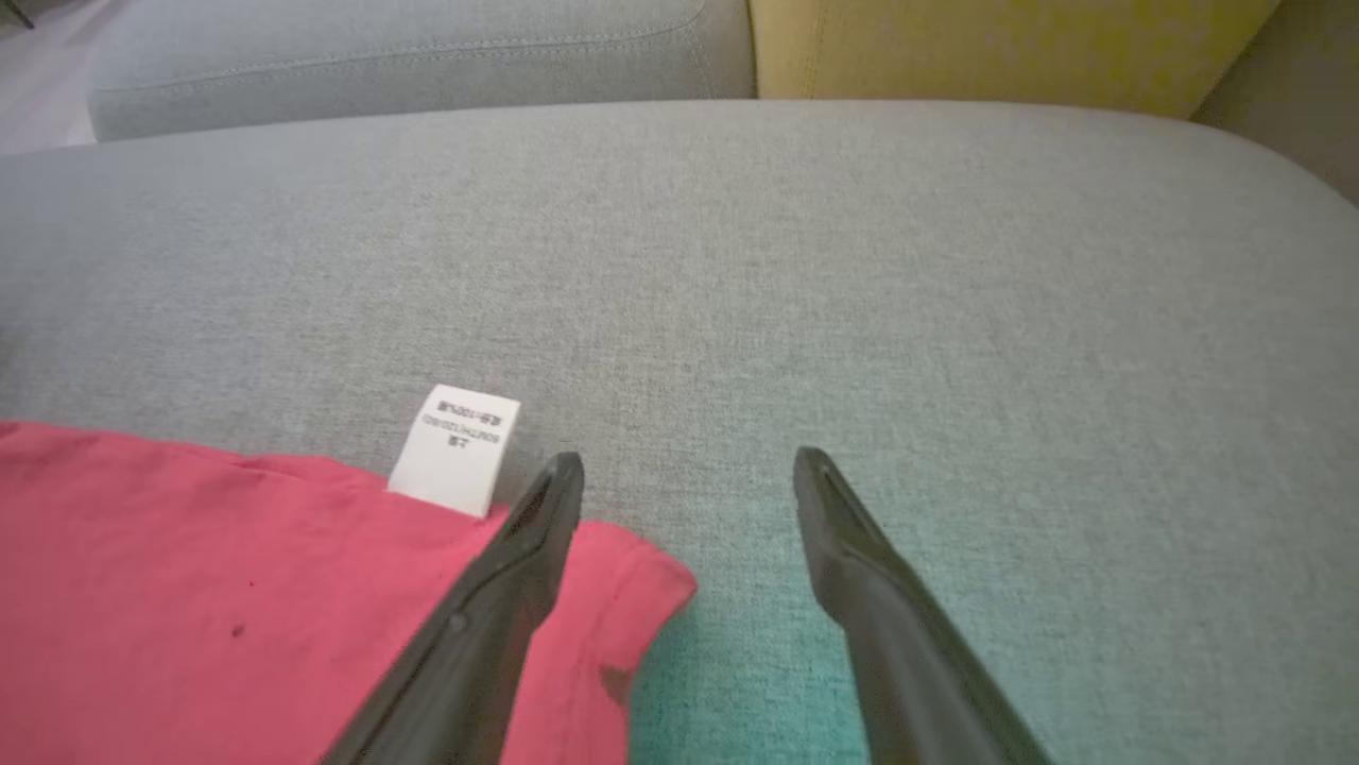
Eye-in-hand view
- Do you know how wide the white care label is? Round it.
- Somewhere near 1 inch.
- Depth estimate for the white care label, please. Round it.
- Roughly 5 inches from the viewpoint.
